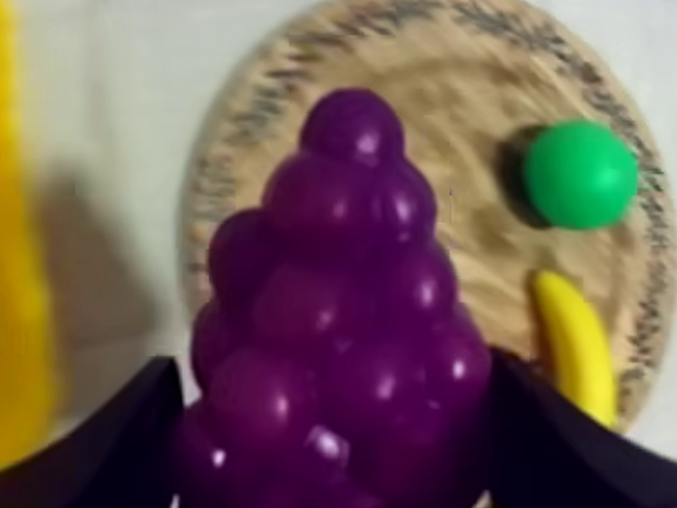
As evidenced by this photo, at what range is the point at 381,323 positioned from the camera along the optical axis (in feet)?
0.369

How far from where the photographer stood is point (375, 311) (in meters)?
0.112

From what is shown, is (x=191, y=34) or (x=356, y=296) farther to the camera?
(x=191, y=34)

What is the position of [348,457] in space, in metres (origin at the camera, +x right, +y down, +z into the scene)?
(0.002, 0.035, 0.108)

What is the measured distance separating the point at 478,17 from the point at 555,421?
32.9 centimetres

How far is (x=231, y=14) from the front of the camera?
336 millimetres

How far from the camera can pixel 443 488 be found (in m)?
0.110

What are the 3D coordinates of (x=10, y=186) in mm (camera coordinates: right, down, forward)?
(-111, -23, 199)

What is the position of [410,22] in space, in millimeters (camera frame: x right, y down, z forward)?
(43, -135, 359)

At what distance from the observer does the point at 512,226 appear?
1.253 feet

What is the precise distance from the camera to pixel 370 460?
10.8 centimetres

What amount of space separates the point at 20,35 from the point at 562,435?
32.2 cm

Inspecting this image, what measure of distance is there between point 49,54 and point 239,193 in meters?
0.127

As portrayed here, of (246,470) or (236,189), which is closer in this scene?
(246,470)

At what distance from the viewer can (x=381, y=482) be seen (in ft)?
0.356

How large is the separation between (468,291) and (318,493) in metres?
0.277

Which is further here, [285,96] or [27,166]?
[285,96]

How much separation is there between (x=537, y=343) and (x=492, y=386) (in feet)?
0.921

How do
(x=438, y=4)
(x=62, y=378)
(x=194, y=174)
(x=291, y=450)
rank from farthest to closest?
(x=438, y=4) > (x=194, y=174) > (x=62, y=378) > (x=291, y=450)

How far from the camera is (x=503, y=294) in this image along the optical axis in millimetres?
378

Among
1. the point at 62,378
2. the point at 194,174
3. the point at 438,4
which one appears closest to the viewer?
the point at 62,378

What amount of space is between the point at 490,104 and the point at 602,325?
0.525 ft

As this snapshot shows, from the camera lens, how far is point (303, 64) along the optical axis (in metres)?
0.337
